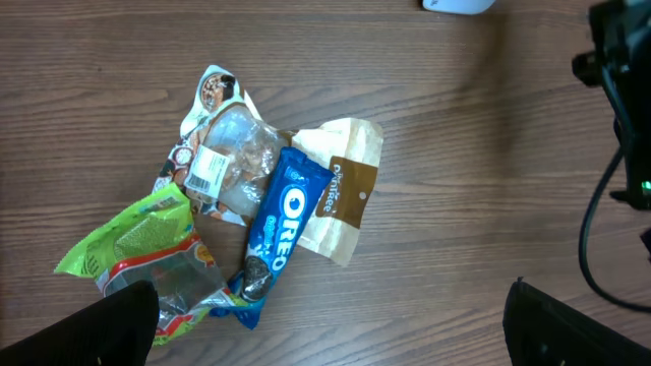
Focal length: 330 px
end effector tip to the snack bag at (145, 247) distance = 274 millimetres
